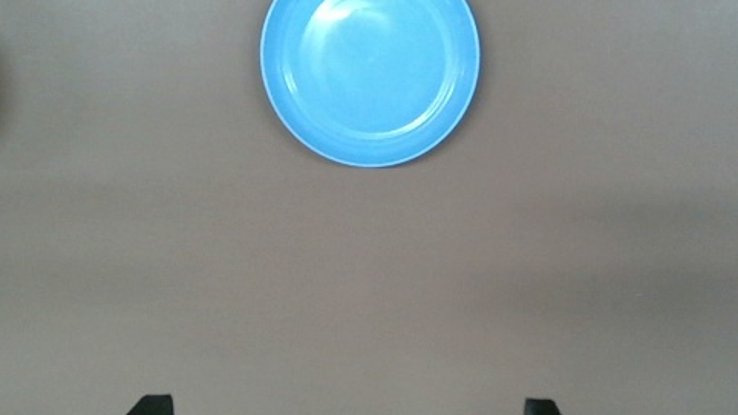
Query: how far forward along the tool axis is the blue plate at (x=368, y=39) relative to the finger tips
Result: 403 millimetres.
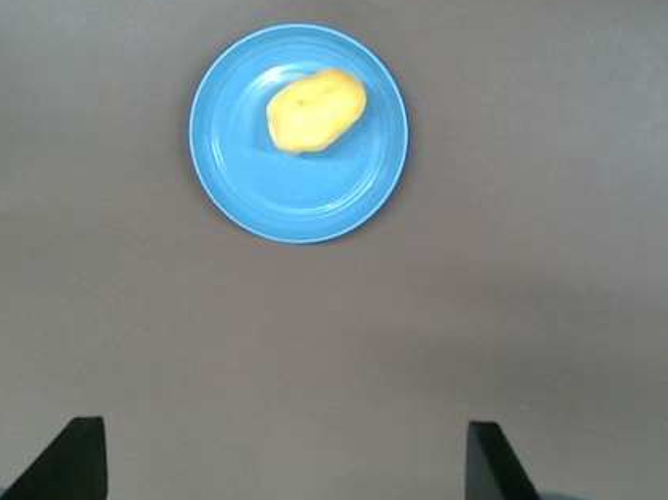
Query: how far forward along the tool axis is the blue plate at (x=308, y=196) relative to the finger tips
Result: 428 millimetres.
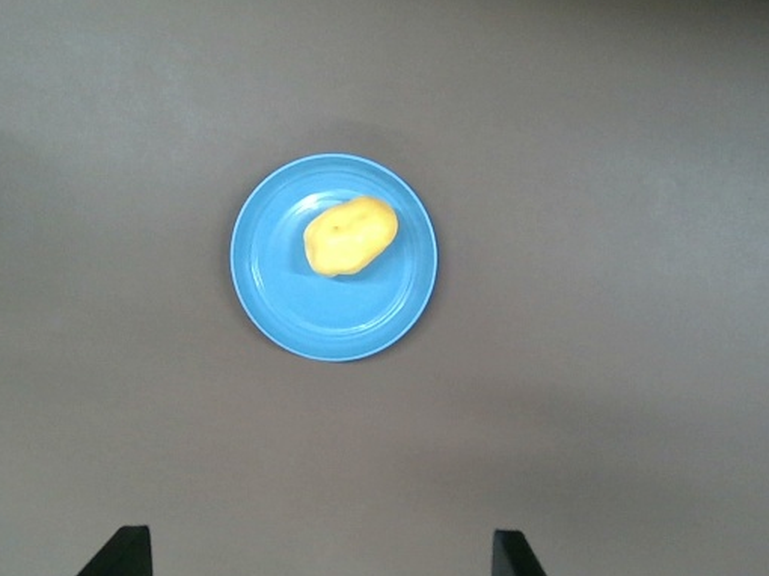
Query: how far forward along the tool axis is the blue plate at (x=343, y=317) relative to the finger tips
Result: 428 millimetres.
